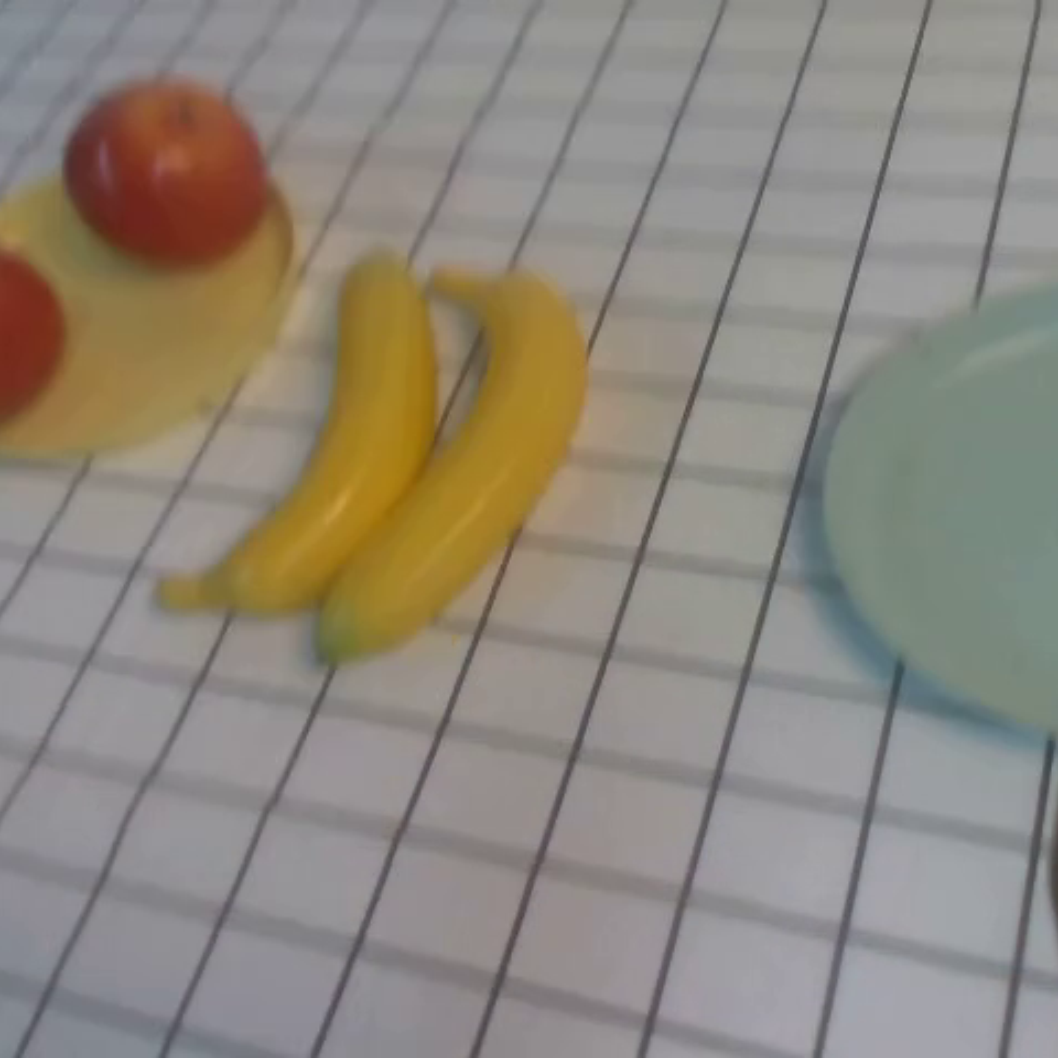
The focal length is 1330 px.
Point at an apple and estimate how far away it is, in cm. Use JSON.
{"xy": [166, 170], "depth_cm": 55.9}
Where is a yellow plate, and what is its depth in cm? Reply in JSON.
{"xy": [162, 342], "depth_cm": 60.2}
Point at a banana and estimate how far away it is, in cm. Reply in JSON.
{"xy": [378, 435], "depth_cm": 48.9}
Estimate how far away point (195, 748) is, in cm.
48.0
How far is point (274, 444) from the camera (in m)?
0.555
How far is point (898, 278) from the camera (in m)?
0.528
